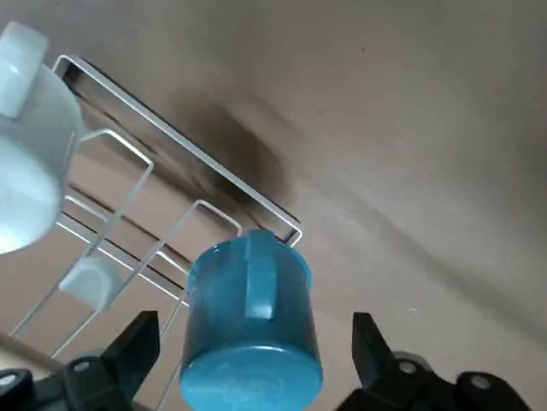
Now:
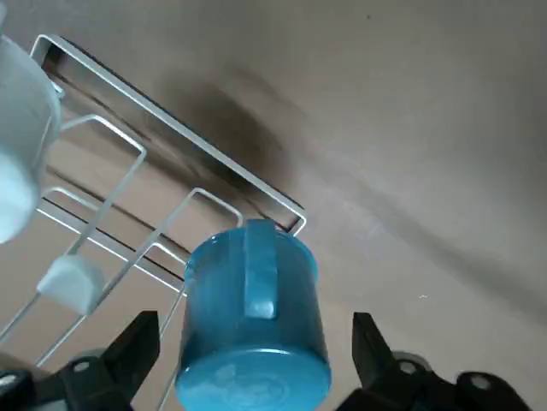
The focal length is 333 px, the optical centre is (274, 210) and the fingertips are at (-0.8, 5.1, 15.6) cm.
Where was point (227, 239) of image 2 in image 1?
[229, 247]
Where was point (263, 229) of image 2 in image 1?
[263, 239]
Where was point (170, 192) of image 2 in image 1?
[174, 203]
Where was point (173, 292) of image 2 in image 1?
[173, 299]
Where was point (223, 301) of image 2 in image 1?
[225, 303]
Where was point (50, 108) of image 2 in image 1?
[75, 123]
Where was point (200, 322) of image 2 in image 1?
[203, 322]
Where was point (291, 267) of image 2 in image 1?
[288, 275]
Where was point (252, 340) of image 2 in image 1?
[252, 338]
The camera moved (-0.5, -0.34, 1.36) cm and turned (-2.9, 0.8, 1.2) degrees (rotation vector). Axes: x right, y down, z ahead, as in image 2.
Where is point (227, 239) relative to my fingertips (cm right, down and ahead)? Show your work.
Match in image 1: (229, 247)
Lens distortion: small
Corrected for the turn = (229, 247) rotated by (2.9, -0.8, -1.2) degrees = (225, 231)
Disparity in y = 231 − 239 = -8 px, too small to triangulate
Depth by eye ≈ 16.2 cm
Right of the camera = (x − centre x) × depth / focal length = (227 − 274) × 16.2 / 333 = -2.3 cm
Down from the camera = (y − centre y) × depth / focal length = (239 − 210) × 16.2 / 333 = 1.4 cm
From the fingertips = (right, down, depth) − fingertips = (-2.3, 1.4, 16.2) − (-0.8, 5.1, 15.6) = (-1.5, -3.7, 0.6) cm
If I closed now, would that point be between the fingertips? no
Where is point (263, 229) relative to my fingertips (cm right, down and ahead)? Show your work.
Match in image 1: (263, 239)
Lens distortion: small
Corrected for the turn = (263, 239) rotated by (2.9, -0.8, -1.2) degrees = (259, 222)
Disparity in y = 222 − 229 = -7 px, too small to triangulate
Depth by eye ≈ 14.8 cm
Right of the camera = (x − centre x) × depth / focal length = (263 − 274) × 14.8 / 333 = -0.5 cm
Down from the camera = (y − centre y) × depth / focal length = (229 − 210) × 14.8 / 333 = 0.8 cm
From the fingertips = (right, down, depth) − fingertips = (-0.5, 0.8, 14.8) − (-0.8, 5.1, 15.6) = (0.3, -4.3, -0.8) cm
If I closed now, would that point be between the fingertips? no
